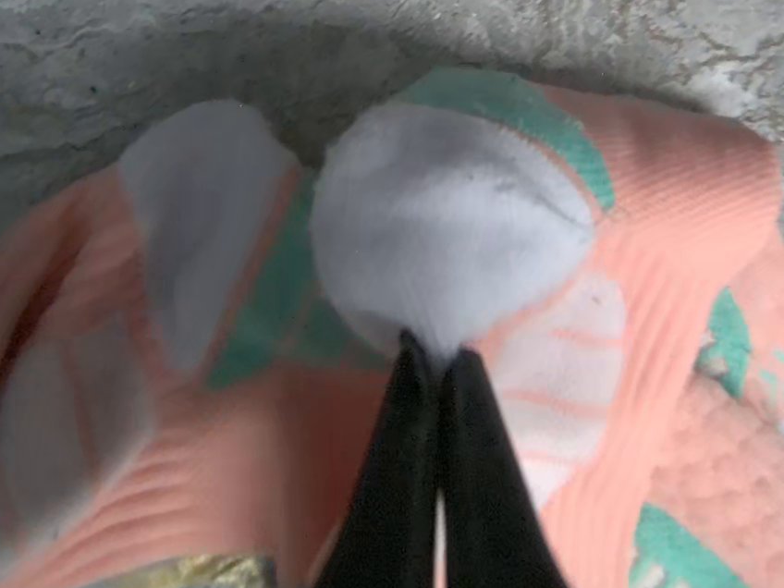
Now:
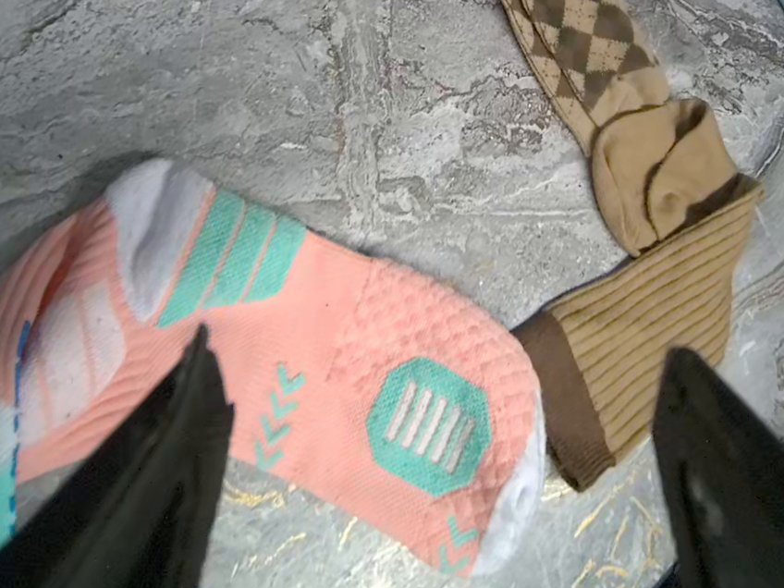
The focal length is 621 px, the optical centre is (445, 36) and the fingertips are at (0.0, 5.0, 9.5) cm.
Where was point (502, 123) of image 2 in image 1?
out of view
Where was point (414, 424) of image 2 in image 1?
out of view
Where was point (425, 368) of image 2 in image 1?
[659, 530]
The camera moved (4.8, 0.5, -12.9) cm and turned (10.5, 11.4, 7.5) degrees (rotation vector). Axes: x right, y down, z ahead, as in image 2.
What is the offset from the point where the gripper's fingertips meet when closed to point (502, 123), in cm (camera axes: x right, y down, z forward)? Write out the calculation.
Match in image 1: out of view, so can't triangulate
Depth by eye ≈ 34.2 cm
Right of the camera ≈ 3.1 cm
Down from the camera ≈ 4.5 cm
From the fingertips = (right, down, depth) − fingertips = (3.1, 4.5, 34.2) − (0.0, 5.0, 9.5) = (3.1, -0.5, 24.7) cm
Between the fingers? no
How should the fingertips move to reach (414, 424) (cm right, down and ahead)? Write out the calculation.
Match in image 1: out of view, so can't triangulate
Depth by eye ≈ 25.3 cm
Right of the camera ≈ -1.3 cm
Down from the camera ≈ 14.9 cm
From the fingertips = (right, down, depth) − fingertips = (-1.3, 14.9, 25.3) − (0.0, 5.0, 9.5) = (-1.3, 9.9, 15.8) cm
Between the fingers? no
